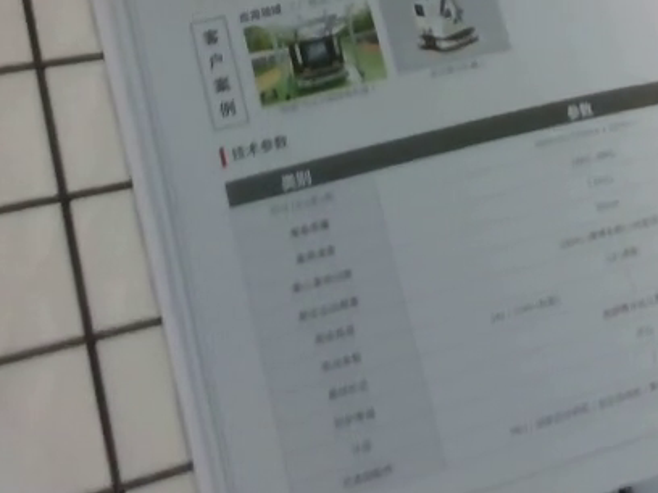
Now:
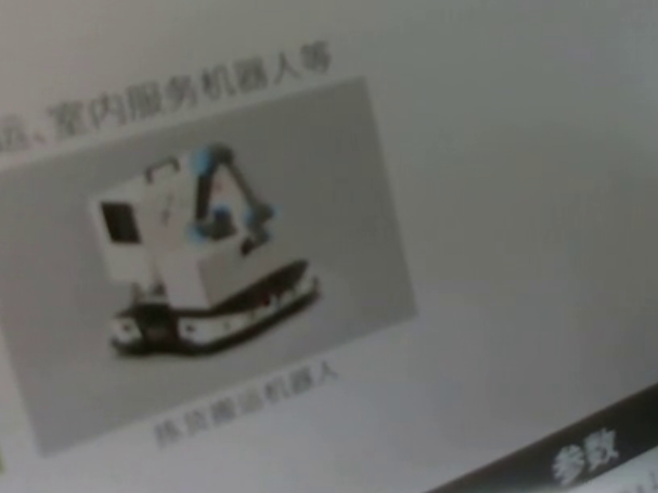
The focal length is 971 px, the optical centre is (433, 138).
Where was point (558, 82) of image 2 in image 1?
[542, 14]
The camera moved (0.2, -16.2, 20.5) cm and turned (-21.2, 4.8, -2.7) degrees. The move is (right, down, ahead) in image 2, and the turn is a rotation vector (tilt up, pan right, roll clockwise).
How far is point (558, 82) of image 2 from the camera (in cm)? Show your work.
Same point in image 1: (542, 14)
Lens distortion: small
Without the rotation = (542, 14) rotated by (21.2, -4.8, 2.7) degrees = (483, -382)
Shift in y = -382 − 82 = -464 px
Pixels from centre = -382 − 138 = -520 px
Depth = (focal length × move down − pixels from centre × move ahead) ÷ shift = (971 × (-16.2) − (-520) × 20.5) ÷ (-464) = (-15730.2 − (-10660)) ÷ (-464) = -5070.2 ÷ (-464) = 10.9 cm
